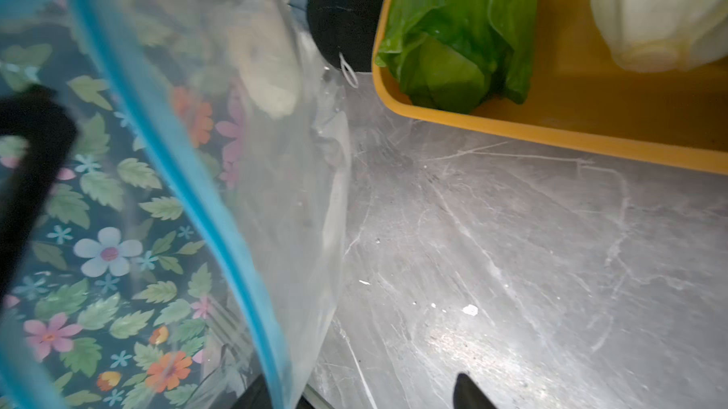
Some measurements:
Compared with panning left, does panning the camera right carry less or more chance of the cabbage at (659, 35) blocking the middle of the view?
More.
Should someone push the cabbage at (659, 35) rightward, as the camera sees it, to bring it within the gripper's reach?
No.
